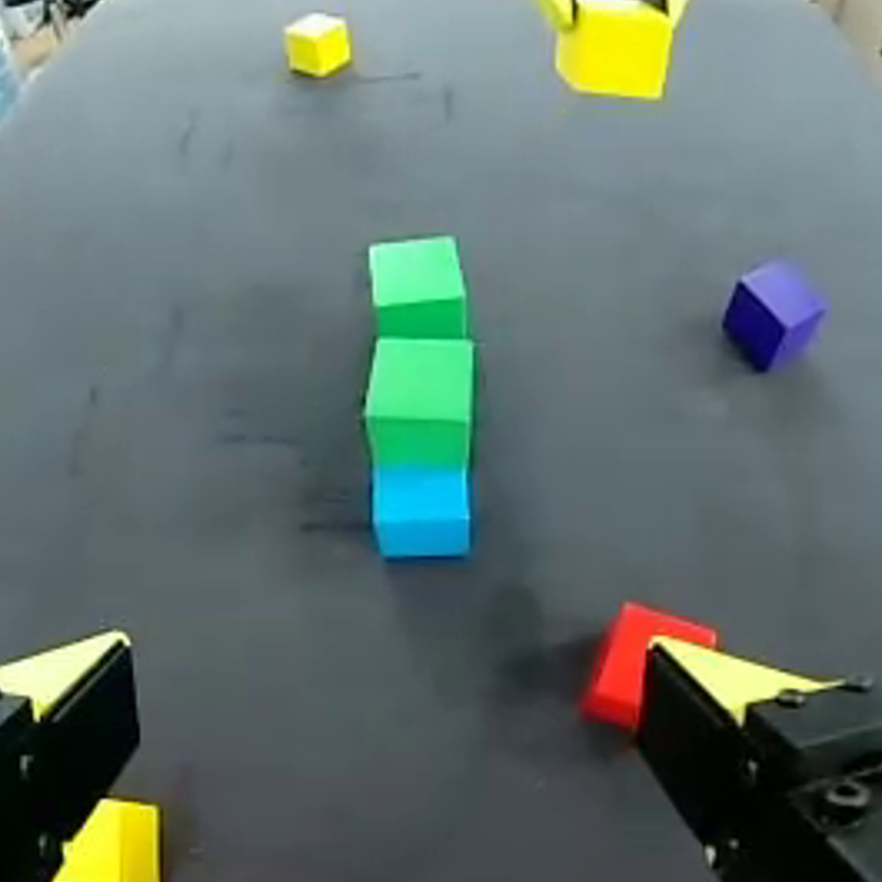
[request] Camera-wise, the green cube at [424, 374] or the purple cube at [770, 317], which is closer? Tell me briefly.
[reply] It looks like the green cube is nearer.
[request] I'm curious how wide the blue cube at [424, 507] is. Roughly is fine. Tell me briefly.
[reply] 0.03 m
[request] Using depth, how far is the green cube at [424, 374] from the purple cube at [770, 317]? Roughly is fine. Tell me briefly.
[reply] It comes to 0.15 m.
